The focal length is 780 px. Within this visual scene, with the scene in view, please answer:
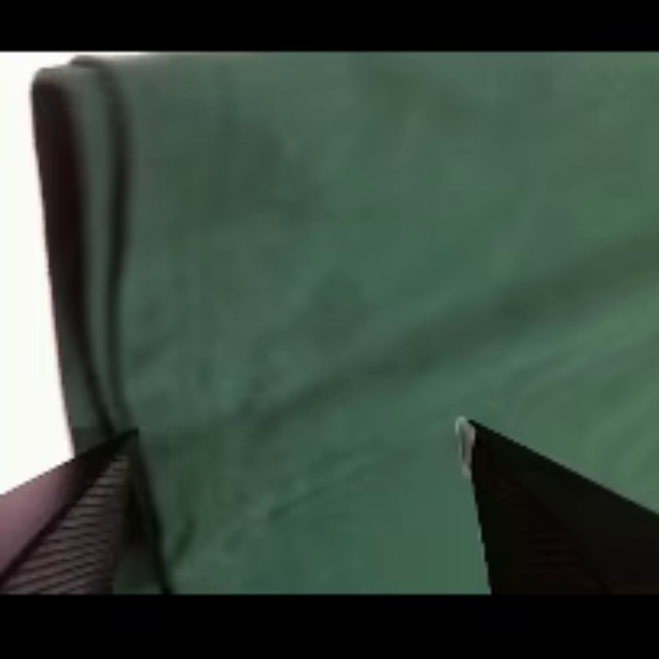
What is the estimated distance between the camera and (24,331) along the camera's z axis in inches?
6.59

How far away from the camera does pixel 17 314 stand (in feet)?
0.544

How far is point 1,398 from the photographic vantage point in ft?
0.553

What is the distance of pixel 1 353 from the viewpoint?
0.166 m

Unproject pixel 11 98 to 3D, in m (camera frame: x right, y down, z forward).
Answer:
(-0.064, -0.047, 0.155)

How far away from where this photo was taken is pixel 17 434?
172mm

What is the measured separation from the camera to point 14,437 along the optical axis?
0.565ft

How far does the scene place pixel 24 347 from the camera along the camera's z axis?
16.8cm

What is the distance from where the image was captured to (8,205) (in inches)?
6.27

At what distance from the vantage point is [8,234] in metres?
0.161
